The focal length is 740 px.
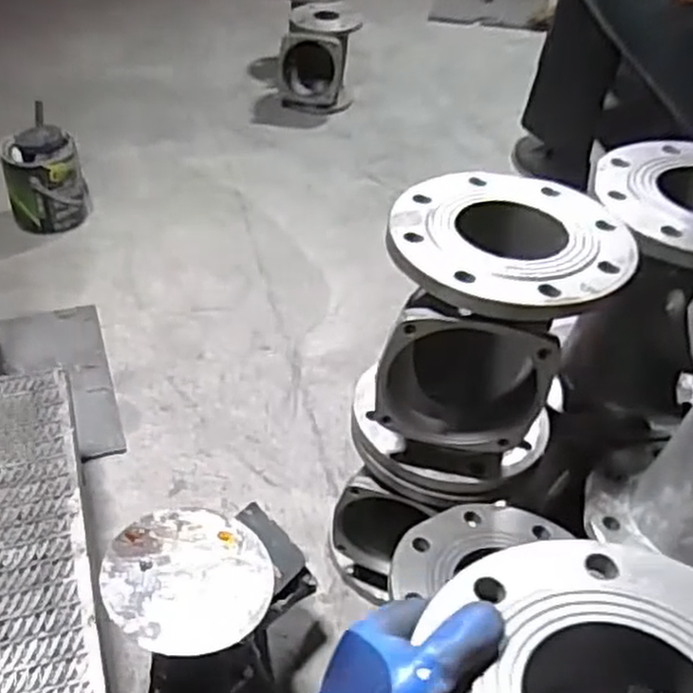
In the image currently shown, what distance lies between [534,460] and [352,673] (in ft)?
1.722

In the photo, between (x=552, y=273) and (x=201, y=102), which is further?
(x=201, y=102)

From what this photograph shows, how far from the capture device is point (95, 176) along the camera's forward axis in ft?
5.731

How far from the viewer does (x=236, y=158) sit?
1.858m

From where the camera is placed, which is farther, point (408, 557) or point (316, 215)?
point (316, 215)

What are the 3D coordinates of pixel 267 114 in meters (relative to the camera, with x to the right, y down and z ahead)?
(-0.222, -0.585, 2.049)

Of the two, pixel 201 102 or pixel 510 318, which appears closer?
pixel 510 318

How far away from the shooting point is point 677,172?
86.1 centimetres

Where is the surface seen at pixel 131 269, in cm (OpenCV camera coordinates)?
(-43.5, -15.3, 148.4)

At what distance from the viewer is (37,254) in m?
1.499

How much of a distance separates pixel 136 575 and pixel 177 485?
0.408m

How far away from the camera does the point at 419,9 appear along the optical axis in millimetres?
2671

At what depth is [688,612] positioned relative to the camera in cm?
43.7

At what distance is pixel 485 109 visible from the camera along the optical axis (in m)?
2.058

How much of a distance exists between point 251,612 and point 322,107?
163.4 cm

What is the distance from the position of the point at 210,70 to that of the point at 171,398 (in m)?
1.297

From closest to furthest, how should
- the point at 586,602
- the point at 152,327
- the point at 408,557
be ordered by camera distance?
the point at 586,602, the point at 408,557, the point at 152,327

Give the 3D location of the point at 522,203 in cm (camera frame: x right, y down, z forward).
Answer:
(15.6, -12.5, 77.0)

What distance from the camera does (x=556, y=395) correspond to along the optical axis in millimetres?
946

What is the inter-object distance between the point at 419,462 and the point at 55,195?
1.039 metres

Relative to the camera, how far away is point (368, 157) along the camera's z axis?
187.8cm

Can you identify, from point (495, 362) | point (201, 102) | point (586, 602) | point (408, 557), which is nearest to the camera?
point (586, 602)
